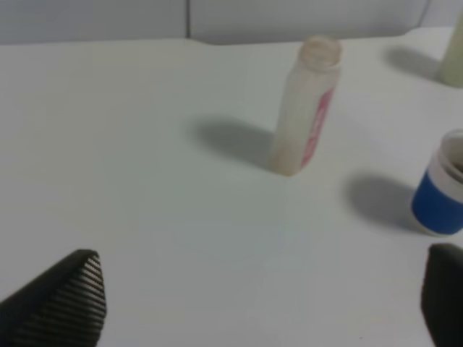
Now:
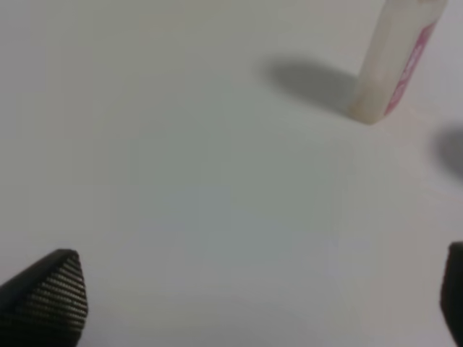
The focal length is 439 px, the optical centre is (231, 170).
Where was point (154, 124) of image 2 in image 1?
[87, 188]
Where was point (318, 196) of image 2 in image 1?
[246, 246]
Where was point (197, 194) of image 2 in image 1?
[132, 254]
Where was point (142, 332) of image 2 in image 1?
out of view
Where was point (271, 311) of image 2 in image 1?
out of view
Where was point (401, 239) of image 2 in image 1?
[321, 280]
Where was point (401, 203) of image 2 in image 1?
[319, 247]
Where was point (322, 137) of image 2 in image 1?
[247, 191]
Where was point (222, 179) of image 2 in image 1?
[156, 237]
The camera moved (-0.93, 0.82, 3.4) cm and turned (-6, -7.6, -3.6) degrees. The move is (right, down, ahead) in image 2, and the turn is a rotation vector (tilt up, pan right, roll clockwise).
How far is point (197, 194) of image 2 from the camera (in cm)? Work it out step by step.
Match in image 1: (132, 254)
Lens distortion: small
With the camera's turn undone = (132, 254) rotated by (6, 7.6, 3.6) degrees = (189, 201)
Parallax in x = 189 - 197 = -8 px, too small to triangulate
Depth by eye ≈ 39.7 cm
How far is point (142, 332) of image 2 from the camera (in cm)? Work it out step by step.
Match in image 1: out of view, so can't triangulate
Depth by eye ≈ 31.9 cm
